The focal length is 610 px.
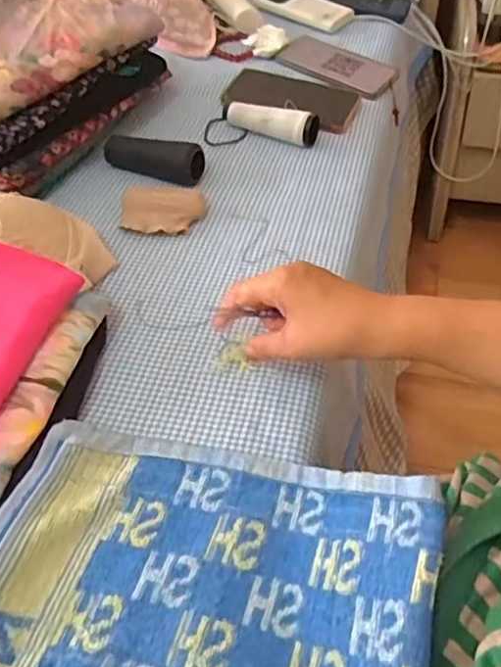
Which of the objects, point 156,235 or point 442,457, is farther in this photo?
point 442,457

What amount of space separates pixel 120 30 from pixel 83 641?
0.568 m

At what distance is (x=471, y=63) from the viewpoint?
0.951m

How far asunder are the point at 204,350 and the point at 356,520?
18.3 centimetres

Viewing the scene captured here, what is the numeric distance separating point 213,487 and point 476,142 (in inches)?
35.21

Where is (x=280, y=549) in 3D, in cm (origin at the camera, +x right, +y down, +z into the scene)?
(2.1, 13.3, 40.6)

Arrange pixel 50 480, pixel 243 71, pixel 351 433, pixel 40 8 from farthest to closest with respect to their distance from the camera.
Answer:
pixel 243 71, pixel 40 8, pixel 351 433, pixel 50 480

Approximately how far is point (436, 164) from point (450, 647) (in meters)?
0.933

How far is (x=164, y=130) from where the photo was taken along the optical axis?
28.09 inches

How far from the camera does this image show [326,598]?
0.381 metres

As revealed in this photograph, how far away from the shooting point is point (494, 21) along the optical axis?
0.992 metres

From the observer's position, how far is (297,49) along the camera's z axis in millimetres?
790

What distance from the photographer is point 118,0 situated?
672mm

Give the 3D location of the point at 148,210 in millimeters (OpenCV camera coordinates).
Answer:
(-98, -122, 591)

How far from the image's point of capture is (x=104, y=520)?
0.420 metres

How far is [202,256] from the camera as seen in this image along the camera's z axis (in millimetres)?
570

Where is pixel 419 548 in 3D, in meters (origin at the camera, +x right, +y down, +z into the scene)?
(0.100, 0.123, 0.368)

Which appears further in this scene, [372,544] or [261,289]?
[261,289]

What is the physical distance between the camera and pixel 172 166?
634mm

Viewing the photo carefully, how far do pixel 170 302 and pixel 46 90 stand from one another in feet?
0.829

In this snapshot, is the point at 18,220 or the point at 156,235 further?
the point at 156,235

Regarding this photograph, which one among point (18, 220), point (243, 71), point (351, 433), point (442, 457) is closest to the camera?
point (18, 220)

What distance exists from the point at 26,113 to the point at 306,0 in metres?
0.495
